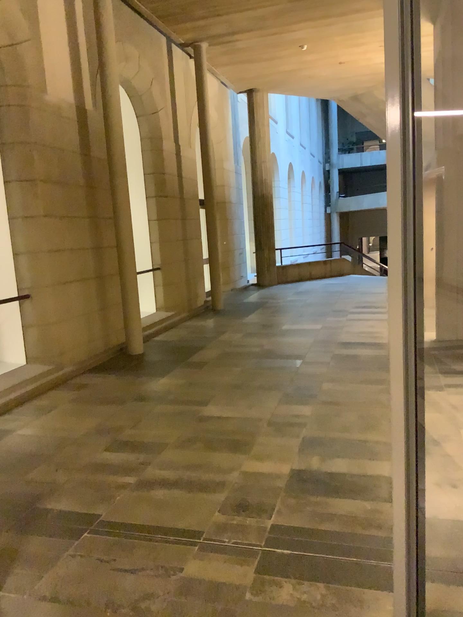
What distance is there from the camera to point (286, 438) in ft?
11.8

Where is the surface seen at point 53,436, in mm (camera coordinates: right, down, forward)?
(-1348, 1023, 3902)

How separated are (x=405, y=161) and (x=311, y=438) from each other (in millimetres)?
2613

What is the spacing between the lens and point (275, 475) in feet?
10.1

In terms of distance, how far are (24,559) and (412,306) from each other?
2127 millimetres

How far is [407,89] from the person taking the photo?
1.28 metres

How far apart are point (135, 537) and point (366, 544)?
3.66ft

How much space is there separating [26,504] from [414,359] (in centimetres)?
242

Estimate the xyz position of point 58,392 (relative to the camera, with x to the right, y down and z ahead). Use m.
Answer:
(-1.64, 0.87, 4.89)

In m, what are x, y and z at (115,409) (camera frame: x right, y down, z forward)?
(-0.98, 0.92, 4.39)

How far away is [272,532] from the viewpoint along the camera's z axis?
2.51m

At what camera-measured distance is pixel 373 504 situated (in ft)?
8.90

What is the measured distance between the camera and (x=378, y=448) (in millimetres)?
3318

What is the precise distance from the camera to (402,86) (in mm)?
1284

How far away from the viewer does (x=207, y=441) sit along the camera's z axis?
12.0 ft

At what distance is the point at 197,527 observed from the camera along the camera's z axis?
2586 mm

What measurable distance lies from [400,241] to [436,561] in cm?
164

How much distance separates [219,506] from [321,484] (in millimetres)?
601
